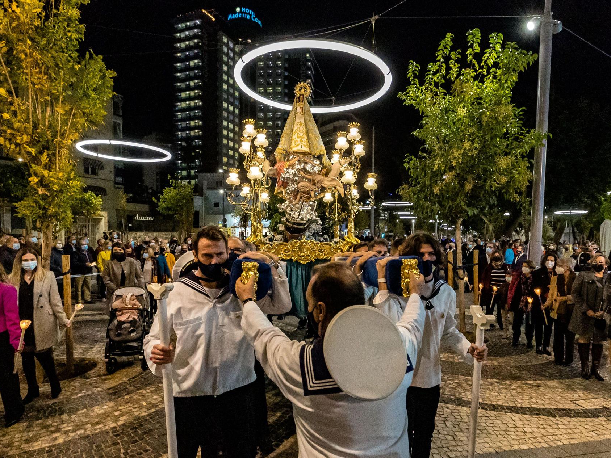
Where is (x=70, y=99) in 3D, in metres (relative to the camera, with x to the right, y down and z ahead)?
(-4.67, -2.57, 6.56)

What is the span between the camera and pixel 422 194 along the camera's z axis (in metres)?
7.70

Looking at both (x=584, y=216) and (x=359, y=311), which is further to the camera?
(x=584, y=216)

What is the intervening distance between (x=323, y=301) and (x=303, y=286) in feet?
17.5

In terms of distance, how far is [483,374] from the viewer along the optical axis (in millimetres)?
5798

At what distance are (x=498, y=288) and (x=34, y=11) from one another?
35.4 ft

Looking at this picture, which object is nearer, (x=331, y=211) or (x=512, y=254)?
(x=331, y=211)

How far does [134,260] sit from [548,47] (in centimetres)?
1054

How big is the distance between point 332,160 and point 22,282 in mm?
6896

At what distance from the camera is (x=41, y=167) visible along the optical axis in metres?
5.69

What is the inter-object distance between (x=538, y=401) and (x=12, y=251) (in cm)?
1230

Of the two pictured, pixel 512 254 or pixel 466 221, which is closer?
pixel 512 254

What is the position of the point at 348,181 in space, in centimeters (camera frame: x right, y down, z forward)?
(103, -115, 805)

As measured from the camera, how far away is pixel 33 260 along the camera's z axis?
14.9ft

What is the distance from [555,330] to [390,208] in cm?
3079

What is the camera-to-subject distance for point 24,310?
4459 millimetres

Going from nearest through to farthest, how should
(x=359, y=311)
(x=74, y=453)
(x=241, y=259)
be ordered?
(x=359, y=311) < (x=241, y=259) < (x=74, y=453)

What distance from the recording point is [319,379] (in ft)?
4.60

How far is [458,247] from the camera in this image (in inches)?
305

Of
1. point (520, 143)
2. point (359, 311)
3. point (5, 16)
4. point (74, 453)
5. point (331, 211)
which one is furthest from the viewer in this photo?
point (331, 211)

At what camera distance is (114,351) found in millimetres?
5681

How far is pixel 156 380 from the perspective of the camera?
17.7 feet

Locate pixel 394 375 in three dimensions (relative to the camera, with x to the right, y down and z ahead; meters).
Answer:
(0.35, 0.58, 1.32)
